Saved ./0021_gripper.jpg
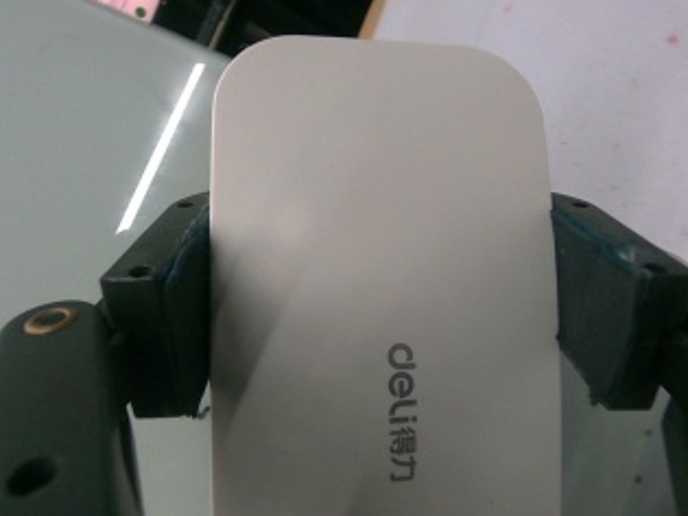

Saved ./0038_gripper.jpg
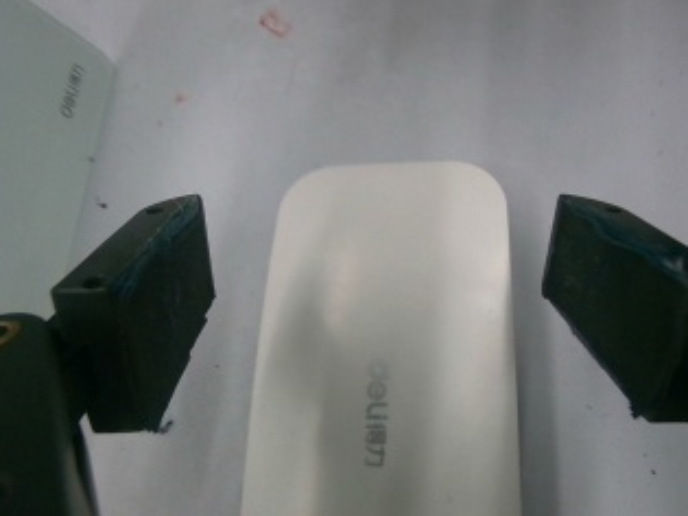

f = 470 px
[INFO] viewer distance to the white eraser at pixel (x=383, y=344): 11 cm
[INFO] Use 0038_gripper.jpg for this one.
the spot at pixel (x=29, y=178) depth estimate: 16 cm
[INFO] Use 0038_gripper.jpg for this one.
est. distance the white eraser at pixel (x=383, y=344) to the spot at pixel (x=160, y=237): 5 cm
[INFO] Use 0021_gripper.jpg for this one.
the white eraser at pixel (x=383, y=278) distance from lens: 8 cm
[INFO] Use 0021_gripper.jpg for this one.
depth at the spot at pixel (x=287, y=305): 8 cm
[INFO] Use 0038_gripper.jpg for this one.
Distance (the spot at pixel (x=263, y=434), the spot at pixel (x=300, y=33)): 14 cm
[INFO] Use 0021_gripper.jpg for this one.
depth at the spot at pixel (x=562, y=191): 17 cm
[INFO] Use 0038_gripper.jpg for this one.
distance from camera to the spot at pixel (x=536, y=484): 12 cm
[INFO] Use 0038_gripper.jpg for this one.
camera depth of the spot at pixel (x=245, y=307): 15 cm
